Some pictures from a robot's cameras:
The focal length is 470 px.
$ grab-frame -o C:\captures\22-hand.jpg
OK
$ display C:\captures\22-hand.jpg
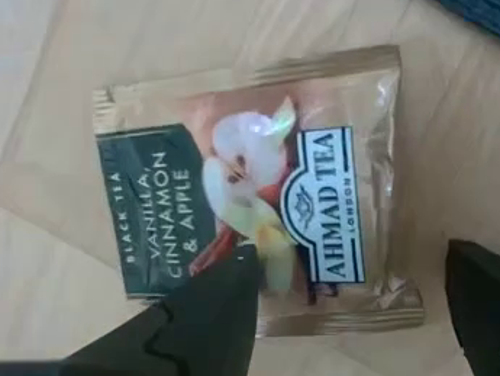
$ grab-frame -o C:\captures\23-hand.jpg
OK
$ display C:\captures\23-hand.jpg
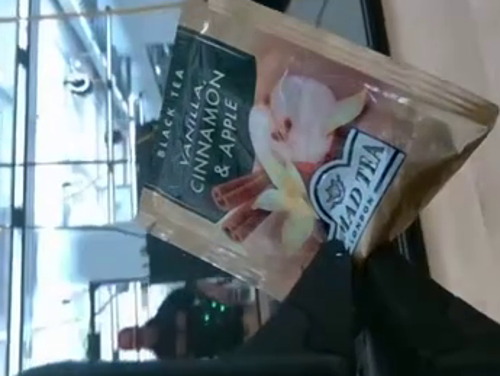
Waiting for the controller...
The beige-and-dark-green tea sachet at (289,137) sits 10.4 cm from the camera.
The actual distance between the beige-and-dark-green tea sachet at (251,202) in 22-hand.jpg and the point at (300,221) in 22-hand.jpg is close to 1.1 cm.
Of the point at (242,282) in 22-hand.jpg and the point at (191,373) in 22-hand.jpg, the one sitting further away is the point at (242,282) in 22-hand.jpg.
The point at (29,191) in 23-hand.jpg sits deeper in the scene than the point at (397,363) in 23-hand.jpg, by 359.3 cm.
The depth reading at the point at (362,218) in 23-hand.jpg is 9.6 cm.
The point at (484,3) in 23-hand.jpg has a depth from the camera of 32.3 cm.
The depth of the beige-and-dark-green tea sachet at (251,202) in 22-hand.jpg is 10.1 cm.
